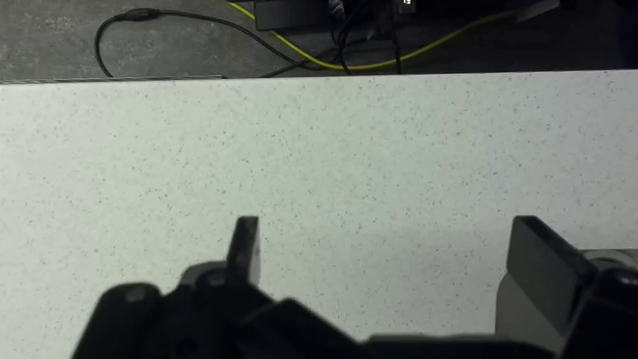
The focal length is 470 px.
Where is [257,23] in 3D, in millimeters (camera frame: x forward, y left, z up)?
(1213, 162, 411)

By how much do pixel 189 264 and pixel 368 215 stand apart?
0.166 m

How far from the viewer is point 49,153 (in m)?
0.400

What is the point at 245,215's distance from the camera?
40.9cm

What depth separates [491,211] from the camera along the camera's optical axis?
413 millimetres

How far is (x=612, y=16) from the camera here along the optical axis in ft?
4.232

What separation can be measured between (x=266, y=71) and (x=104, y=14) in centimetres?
48.7

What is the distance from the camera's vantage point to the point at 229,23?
4.251 feet

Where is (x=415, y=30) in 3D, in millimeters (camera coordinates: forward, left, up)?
(1277, -260, 407)

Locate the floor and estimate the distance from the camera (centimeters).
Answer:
[31, 13], 128.3 centimeters

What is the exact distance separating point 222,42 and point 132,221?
0.996 metres

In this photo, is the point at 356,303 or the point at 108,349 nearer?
the point at 108,349

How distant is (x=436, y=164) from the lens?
0.405m

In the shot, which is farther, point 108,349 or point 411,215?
point 411,215

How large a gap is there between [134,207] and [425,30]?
1.070 m

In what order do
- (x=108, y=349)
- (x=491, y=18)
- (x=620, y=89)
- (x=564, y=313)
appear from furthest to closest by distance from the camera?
(x=491, y=18), (x=620, y=89), (x=564, y=313), (x=108, y=349)

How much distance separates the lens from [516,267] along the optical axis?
6.30 inches

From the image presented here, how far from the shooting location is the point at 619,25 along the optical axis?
1293mm
